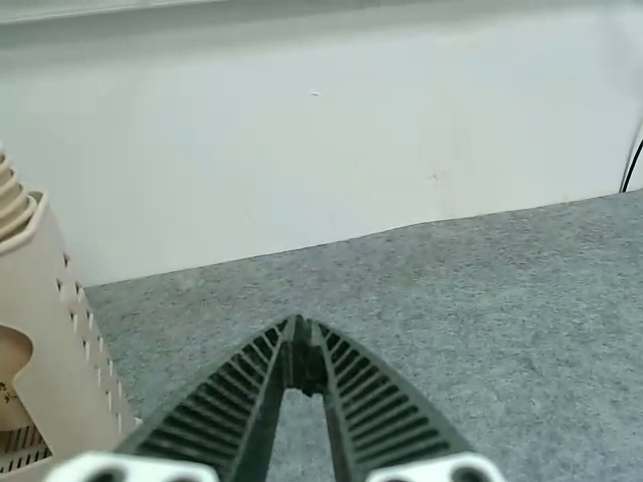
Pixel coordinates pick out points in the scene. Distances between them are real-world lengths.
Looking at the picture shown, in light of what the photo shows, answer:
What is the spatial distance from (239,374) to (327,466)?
0.561ft

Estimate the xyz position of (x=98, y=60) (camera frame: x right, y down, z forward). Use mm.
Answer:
(-198, -153, 385)

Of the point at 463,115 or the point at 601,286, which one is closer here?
the point at 601,286

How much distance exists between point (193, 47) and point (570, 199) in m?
0.43

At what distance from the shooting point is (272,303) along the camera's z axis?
0.40 m

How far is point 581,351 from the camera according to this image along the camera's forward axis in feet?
1.00

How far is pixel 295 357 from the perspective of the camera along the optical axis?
12.1cm

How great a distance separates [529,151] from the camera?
493mm

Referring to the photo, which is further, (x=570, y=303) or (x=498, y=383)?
(x=570, y=303)

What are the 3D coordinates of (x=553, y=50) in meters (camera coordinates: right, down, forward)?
(0.219, -0.190, 0.453)

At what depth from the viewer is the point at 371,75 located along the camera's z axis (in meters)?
0.43

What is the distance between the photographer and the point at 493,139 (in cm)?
48.1

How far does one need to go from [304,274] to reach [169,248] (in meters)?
0.14

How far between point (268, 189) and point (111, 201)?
0.15 metres

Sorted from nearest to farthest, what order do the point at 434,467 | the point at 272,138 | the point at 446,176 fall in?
the point at 434,467, the point at 272,138, the point at 446,176

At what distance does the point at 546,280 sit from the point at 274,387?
336 millimetres

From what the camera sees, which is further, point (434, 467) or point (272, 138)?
point (272, 138)

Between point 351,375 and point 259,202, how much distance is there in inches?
14.71

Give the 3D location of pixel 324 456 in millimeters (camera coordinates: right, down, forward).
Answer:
(-5, 120, 254)

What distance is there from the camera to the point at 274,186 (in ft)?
1.51

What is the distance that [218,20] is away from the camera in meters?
0.39

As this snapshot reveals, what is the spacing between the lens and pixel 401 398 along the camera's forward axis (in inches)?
3.72

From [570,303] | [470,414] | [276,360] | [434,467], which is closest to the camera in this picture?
[434,467]
